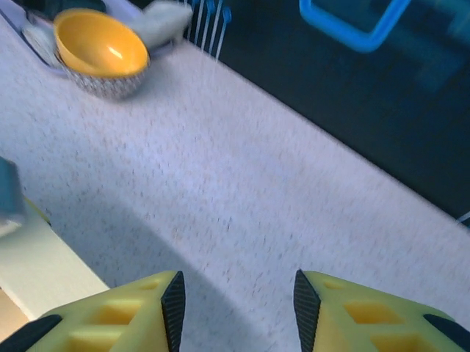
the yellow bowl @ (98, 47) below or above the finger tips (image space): above
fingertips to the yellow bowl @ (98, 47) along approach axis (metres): 0.369
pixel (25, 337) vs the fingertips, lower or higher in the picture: lower
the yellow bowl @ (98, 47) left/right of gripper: left
